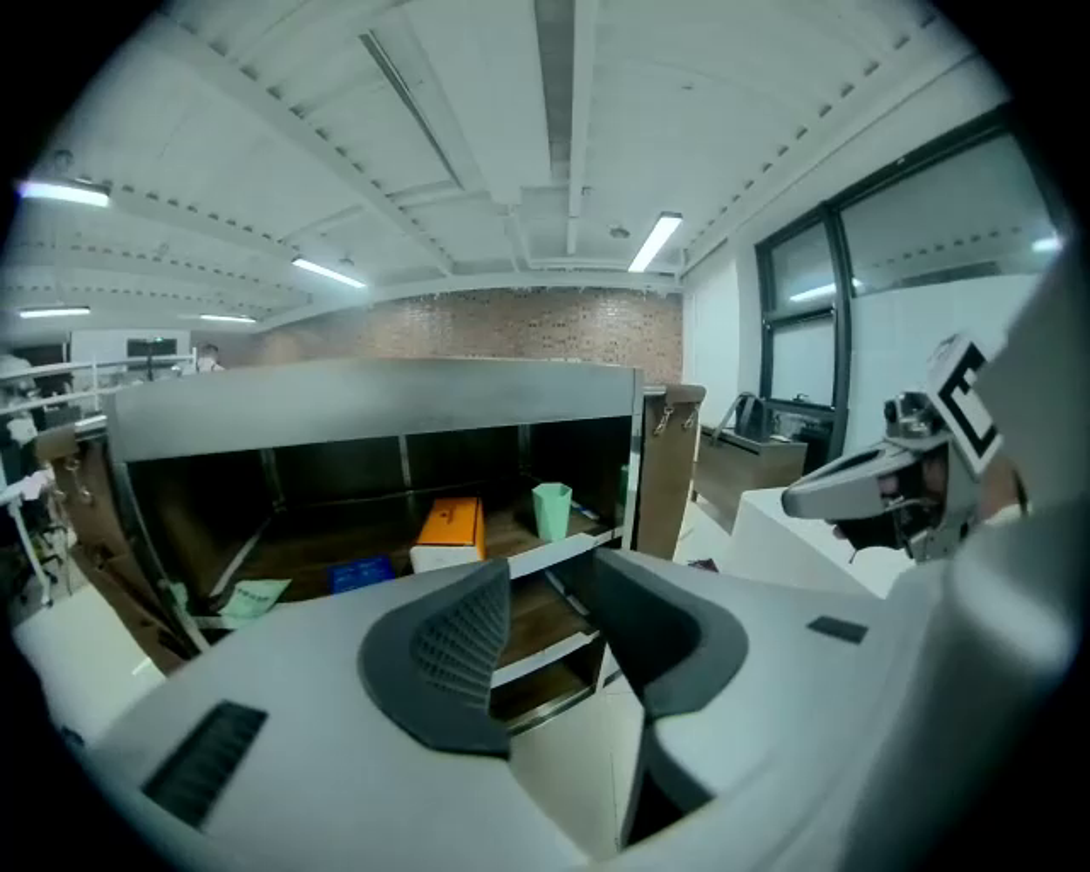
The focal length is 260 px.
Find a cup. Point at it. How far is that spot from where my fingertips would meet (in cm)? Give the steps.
Where the fingertips would meet: at (566, 553), depth ≈ 11.0 cm
Cup: at (552, 510), depth ≈ 42.3 cm
Forward = object depth - fingertip depth = 42.3 - 11.0 = 31.3 cm
Right of the fingertips ≈ -0.1 cm
Down from the fingertips ≈ 7.4 cm
Straight-line distance = √(forward² + right² + down²) = √(31.3² + (-0.1)² + 7.4²) = 32.2 cm
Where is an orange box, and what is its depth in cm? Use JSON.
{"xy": [450, 527], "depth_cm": 34.6}
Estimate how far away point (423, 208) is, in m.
1.945
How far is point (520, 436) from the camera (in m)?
0.797
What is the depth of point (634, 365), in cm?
361.4
